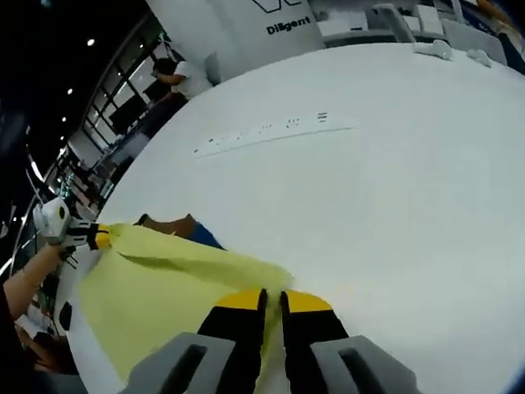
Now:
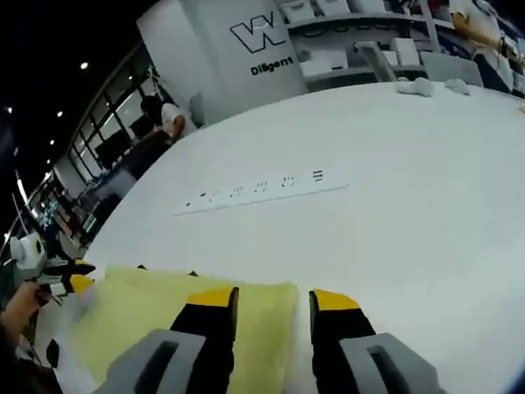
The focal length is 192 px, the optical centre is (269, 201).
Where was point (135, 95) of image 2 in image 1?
[147, 62]
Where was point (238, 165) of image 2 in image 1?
[248, 112]
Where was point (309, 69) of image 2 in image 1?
[327, 29]
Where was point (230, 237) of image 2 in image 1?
[234, 175]
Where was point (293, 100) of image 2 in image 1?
[308, 55]
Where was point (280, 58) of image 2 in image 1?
[297, 18]
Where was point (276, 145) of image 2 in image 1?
[286, 93]
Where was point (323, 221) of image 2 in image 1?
[325, 157]
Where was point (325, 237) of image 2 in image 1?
[325, 172]
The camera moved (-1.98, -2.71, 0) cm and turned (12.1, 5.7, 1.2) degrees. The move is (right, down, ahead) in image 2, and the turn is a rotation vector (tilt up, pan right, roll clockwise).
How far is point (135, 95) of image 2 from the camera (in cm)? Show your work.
Match in image 1: (147, 62)
Lens distortion: too large to triangulate
Depth by eye ≈ 254.2 cm
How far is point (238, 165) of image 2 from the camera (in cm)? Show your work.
Match in image 1: (248, 112)
Lens distortion: too large to triangulate
Depth by eye ≈ 38.0 cm
